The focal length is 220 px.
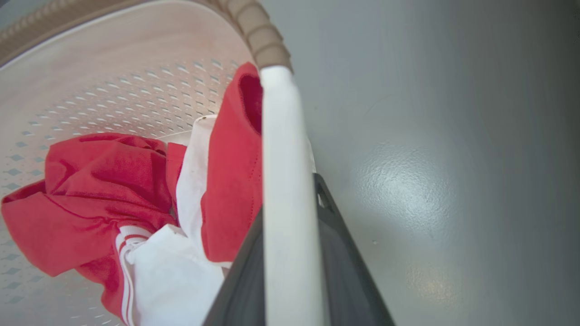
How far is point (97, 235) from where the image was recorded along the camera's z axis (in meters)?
0.169

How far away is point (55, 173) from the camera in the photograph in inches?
6.85

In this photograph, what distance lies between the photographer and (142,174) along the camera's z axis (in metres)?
0.192

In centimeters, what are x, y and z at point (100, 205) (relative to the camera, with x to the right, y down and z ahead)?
(-15.0, 3.4, 16.9)

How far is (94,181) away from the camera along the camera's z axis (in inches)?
6.74

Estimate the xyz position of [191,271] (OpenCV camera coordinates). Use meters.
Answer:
(-0.075, 0.084, 0.166)

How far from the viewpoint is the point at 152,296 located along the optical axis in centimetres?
16.8

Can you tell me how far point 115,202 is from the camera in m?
0.175

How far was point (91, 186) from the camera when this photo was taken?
0.171 m

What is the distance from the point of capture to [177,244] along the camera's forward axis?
0.167m

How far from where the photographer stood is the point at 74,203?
0.167 metres

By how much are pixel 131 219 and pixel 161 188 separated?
0.116ft

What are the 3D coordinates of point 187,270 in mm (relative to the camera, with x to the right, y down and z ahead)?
(-78, 83, 167)

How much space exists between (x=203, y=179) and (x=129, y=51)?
0.100 meters
